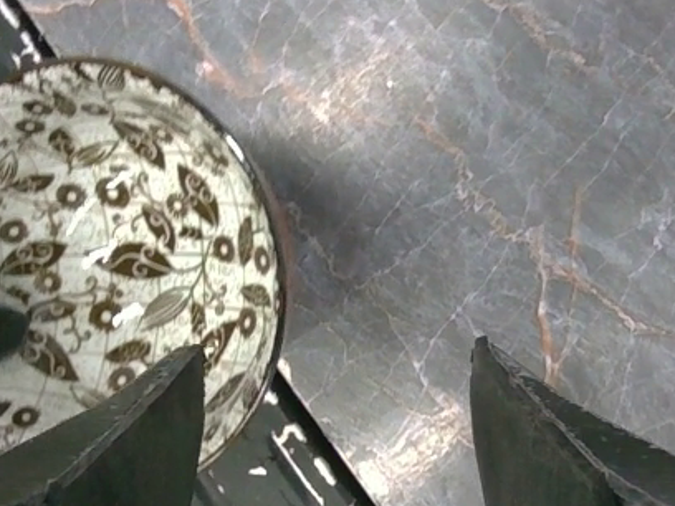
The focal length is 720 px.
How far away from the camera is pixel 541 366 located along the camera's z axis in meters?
0.232

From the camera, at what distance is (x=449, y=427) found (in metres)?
0.240

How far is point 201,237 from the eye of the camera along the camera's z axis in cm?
22.6

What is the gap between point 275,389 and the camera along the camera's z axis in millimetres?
255

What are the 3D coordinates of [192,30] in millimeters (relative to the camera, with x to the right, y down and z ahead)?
(-51, -79, 257)

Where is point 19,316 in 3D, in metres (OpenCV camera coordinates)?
(-0.098, 0.020, 0.219)

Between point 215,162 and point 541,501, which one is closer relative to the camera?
point 541,501

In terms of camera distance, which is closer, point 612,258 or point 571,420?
point 571,420

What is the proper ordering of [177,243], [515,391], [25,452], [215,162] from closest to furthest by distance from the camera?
[25,452] → [515,391] → [215,162] → [177,243]

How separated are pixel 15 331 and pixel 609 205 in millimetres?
188

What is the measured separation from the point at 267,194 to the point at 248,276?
0.181 ft

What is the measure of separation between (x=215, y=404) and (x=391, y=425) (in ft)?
0.228

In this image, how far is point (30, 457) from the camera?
87 millimetres

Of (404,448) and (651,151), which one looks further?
(404,448)

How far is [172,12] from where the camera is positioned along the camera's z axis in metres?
0.259

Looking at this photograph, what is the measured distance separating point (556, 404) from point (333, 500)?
0.161 m

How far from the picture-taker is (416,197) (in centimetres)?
24.0

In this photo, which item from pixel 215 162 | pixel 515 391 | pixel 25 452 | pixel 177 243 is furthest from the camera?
pixel 177 243

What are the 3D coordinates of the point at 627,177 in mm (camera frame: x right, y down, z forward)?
(91, -23, 224)

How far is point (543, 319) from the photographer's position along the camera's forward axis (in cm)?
23.1

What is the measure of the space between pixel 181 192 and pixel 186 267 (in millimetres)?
24

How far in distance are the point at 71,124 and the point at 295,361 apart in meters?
0.107

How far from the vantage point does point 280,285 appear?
17.5cm
